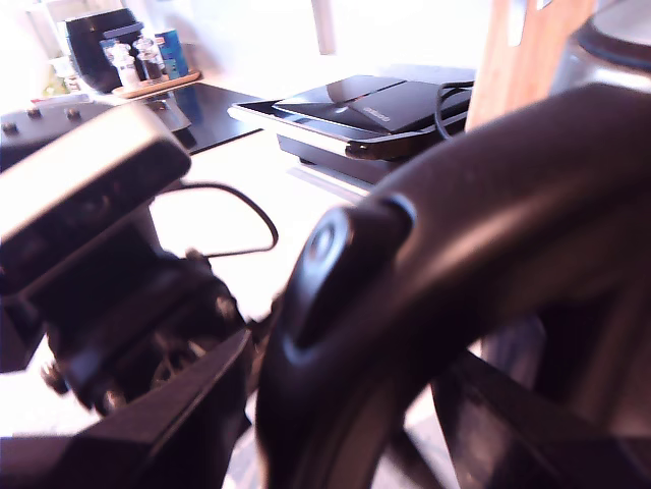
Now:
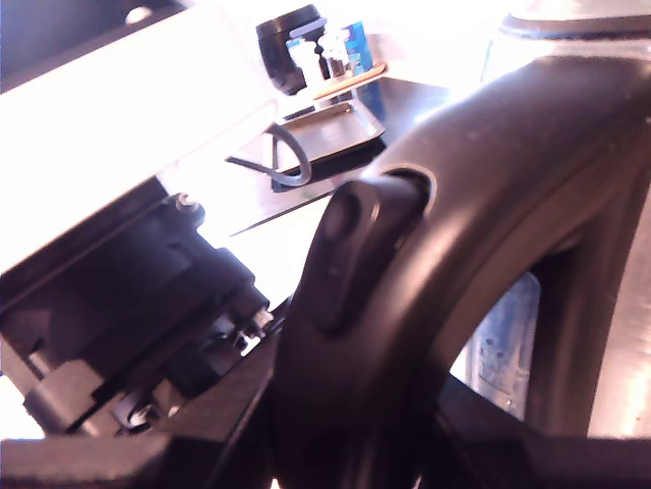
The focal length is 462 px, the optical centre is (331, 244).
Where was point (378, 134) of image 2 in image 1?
[184, 127]
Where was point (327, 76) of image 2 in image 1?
[142, 78]
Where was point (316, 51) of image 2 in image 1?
[131, 53]
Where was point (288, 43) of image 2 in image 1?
[102, 43]
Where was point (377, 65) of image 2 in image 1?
[192, 72]
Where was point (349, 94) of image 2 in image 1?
[164, 95]
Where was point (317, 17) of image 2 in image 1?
[133, 22]
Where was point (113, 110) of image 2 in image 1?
out of view
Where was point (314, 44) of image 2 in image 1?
[129, 46]
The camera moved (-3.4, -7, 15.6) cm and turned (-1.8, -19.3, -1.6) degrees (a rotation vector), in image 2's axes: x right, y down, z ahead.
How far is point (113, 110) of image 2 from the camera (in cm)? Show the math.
In image 1: out of view, so can't triangulate
Estimated depth ≈ 8.8 cm
